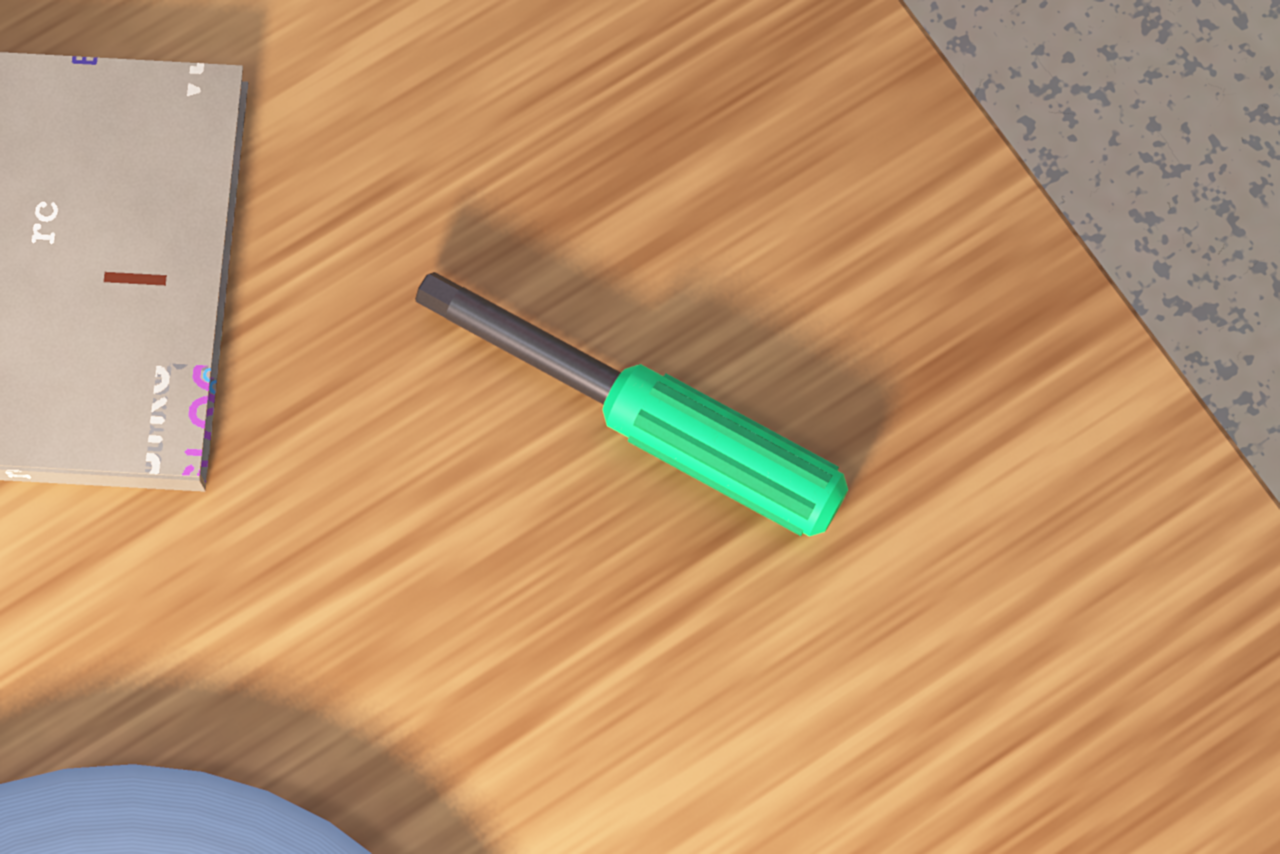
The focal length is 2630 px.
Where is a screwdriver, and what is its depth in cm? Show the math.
Pixel: (665, 417)
Edge pixels: (420, 285), (836, 510)
Size in the image = √((836 − 420)² + (510 − 285)²) = 473 px
Physical size ≈ 12.7 cm
Distance = focal length × physical size / size in the image = 2630 × 12.7 / 473 = 70.6 cm
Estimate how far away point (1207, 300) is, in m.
1.438
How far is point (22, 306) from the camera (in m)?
0.709
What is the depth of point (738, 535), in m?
0.706
